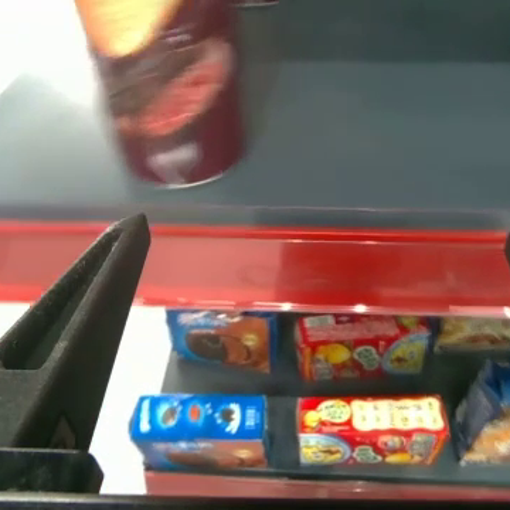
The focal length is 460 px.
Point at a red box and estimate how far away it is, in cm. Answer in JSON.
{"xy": [354, 429], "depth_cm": 48.3}
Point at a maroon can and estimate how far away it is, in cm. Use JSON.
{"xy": [163, 41], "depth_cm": 17.6}
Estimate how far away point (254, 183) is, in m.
0.226
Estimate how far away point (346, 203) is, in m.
0.215
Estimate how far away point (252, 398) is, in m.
0.505
